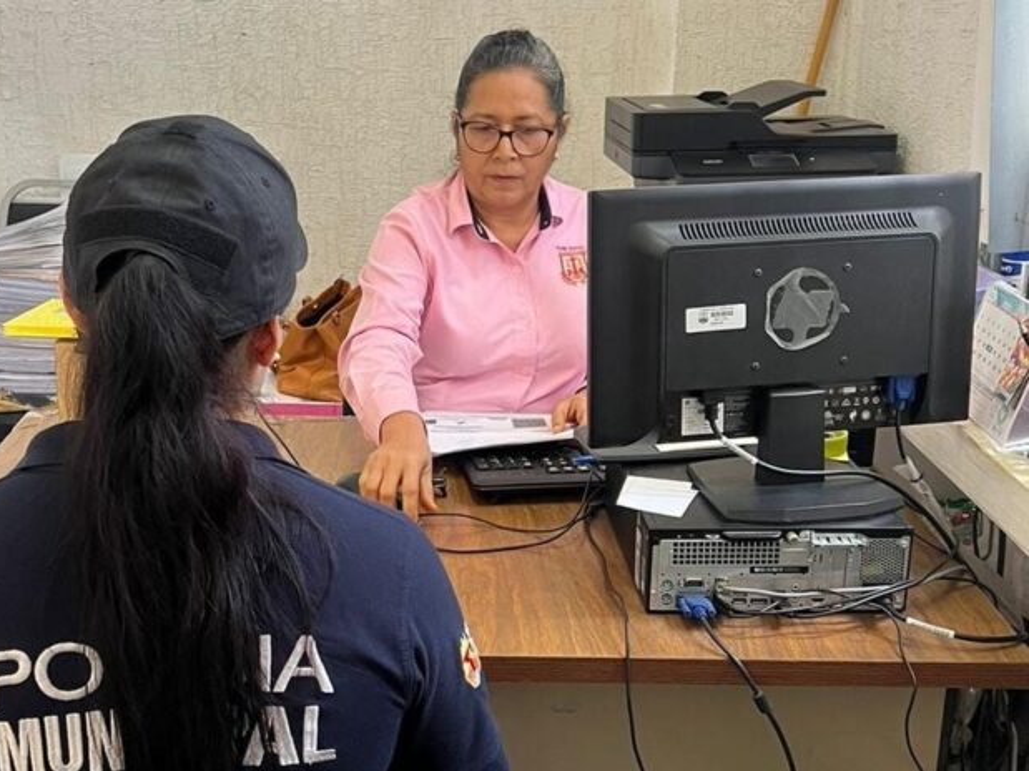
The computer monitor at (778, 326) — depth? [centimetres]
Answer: 232.4 cm
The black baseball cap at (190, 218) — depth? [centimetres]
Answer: 176.9 cm
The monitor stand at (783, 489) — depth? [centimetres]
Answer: 237.9 cm
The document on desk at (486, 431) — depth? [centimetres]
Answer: 275.5 cm
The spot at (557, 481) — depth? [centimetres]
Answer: 263.4 cm
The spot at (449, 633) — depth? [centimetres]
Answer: 185.8 cm
